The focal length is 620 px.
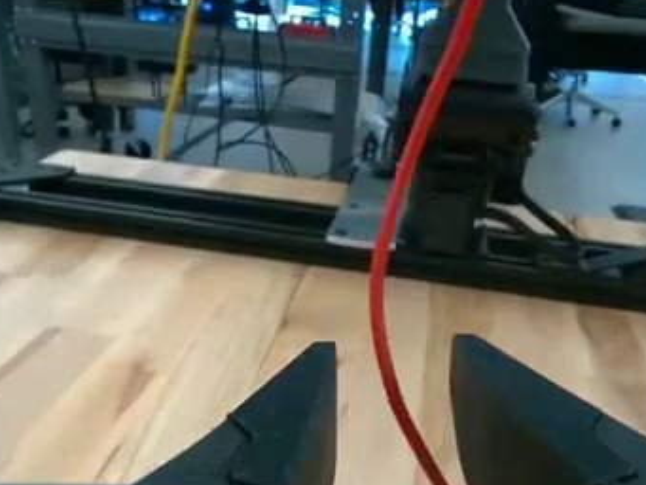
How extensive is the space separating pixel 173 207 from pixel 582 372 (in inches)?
13.09

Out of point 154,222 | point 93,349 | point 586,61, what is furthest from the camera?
point 586,61

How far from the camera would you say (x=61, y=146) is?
241.7cm

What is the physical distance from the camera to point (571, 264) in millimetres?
421

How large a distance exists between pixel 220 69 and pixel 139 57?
0.295m

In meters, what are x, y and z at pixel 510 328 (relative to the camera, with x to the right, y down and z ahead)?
(0.120, 0.055, 0.386)

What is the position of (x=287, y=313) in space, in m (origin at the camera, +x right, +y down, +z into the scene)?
(-0.022, 0.045, 0.388)

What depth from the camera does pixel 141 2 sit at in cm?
218.7

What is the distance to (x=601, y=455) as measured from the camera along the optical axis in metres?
0.063

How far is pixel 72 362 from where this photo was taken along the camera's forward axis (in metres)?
0.329

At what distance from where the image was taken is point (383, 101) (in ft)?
7.543

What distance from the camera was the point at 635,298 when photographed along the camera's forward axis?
1.346ft

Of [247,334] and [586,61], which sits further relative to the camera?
[586,61]

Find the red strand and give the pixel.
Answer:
(429,467)

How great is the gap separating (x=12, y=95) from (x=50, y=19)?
40.1cm

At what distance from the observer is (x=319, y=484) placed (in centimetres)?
7.7

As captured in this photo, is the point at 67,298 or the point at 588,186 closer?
the point at 67,298

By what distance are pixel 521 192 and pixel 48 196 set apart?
0.363m
